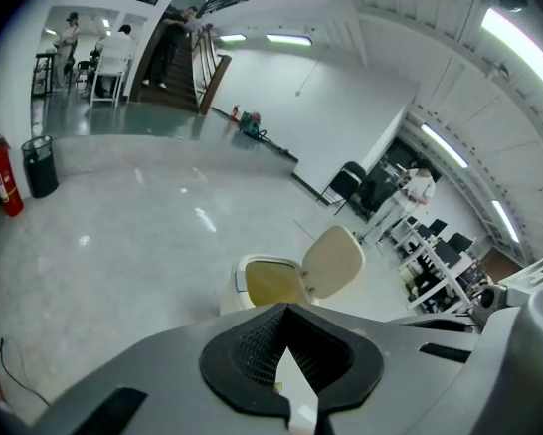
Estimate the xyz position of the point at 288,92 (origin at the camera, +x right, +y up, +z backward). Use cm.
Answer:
(32.6, 271.7, -275.3)

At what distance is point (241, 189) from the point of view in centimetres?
159.5

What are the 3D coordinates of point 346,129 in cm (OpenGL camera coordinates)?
(129.5, 158.1, -230.2)

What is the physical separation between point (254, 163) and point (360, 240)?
6.730ft

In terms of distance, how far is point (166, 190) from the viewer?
1031 mm

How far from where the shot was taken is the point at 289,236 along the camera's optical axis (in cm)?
135.7

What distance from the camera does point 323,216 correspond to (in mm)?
2215

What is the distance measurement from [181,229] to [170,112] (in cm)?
206.7

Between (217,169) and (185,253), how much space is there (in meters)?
1.21

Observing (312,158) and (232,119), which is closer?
(312,158)

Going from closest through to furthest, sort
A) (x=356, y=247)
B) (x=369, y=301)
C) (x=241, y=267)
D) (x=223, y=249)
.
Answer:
1. (x=356, y=247)
2. (x=241, y=267)
3. (x=223, y=249)
4. (x=369, y=301)

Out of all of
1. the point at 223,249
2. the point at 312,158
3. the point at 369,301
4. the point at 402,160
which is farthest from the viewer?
the point at 402,160

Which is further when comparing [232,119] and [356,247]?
[232,119]

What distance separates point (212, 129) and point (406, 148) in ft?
16.84

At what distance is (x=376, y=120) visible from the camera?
1.99 m

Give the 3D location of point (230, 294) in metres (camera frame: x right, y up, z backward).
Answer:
(-0.121, -0.217, -0.393)

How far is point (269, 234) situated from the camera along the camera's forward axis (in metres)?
1.24

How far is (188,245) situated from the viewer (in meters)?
0.79

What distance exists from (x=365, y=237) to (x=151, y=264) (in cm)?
263.9

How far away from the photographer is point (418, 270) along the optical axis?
1801mm

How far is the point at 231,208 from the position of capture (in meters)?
1.26

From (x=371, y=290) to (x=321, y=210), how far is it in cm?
143.6
